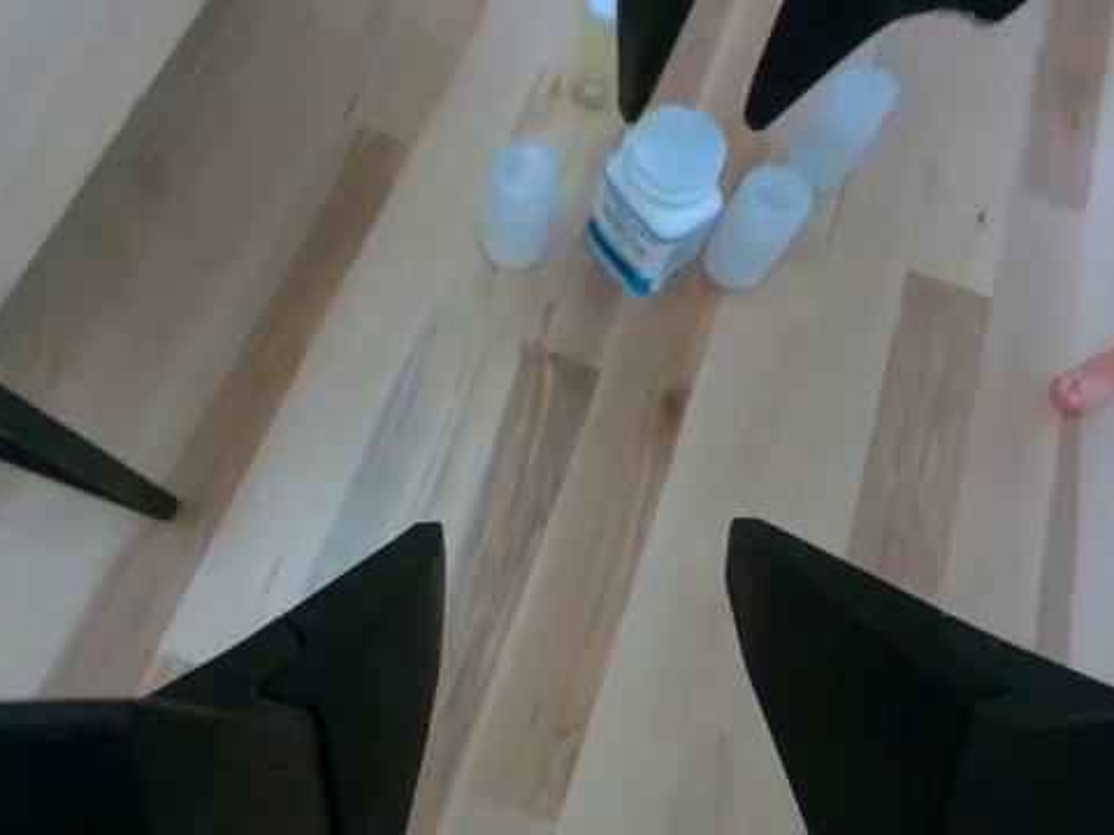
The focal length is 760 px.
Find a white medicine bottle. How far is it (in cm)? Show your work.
Position in the image: (657, 205)
Endpoints: (615, 277), (702, 113)
Size in the image = sqrt((702 - 615)**2 + (277 - 113)**2) = 186 px
Real size ~ 8.4 cm
Depth = focal length * real size / size in the image = 760 * 8.4 / 186 = 34.3 cm
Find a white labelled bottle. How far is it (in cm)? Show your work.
Position in the image: (771, 205)
Endpoints: (721, 287), (791, 172)
Size in the image = sqrt((791 - 721)**2 + (287 - 172)**2) = 135 px
Real size ~ 6.3 cm
Depth = focal length * real size / size in the image = 760 * 6.3 / 135 = 35.5 cm
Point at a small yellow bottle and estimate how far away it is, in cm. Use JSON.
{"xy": [595, 66], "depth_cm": 41.7}
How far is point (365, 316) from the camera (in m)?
0.36
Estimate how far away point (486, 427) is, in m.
0.34
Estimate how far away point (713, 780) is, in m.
0.30
